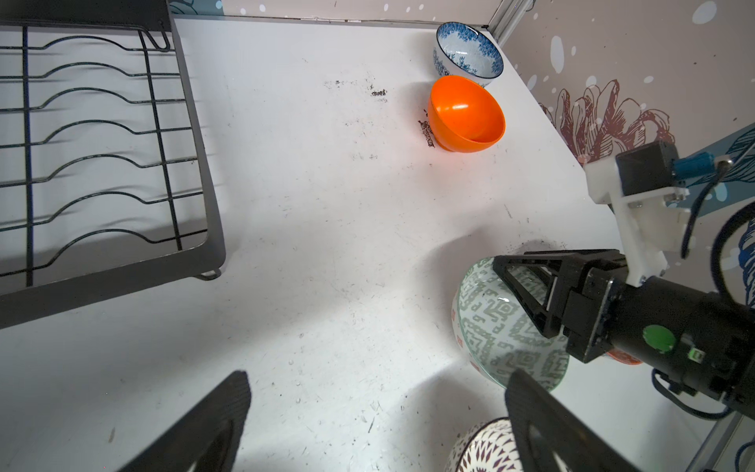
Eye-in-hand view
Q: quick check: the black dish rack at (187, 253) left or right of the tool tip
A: left
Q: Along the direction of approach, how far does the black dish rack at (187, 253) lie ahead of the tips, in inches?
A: 3.7 inches
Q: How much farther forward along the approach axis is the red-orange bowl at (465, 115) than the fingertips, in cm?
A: 35.6 centimeters
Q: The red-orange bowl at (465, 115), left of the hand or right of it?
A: right
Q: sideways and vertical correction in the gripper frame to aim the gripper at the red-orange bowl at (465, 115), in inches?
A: right 5.2 inches, up 2.1 inches
